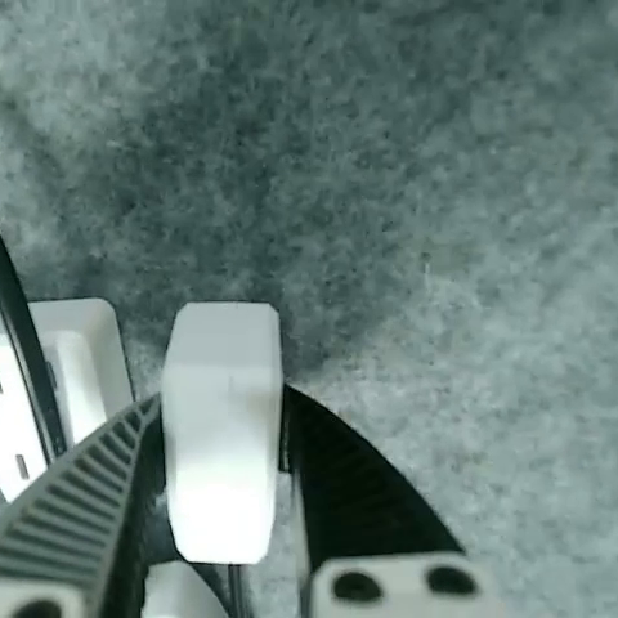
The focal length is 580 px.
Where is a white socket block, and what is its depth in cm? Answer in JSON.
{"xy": [198, 408], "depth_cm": 10.7}
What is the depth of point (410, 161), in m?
0.12
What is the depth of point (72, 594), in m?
0.07
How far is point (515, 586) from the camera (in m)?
0.15
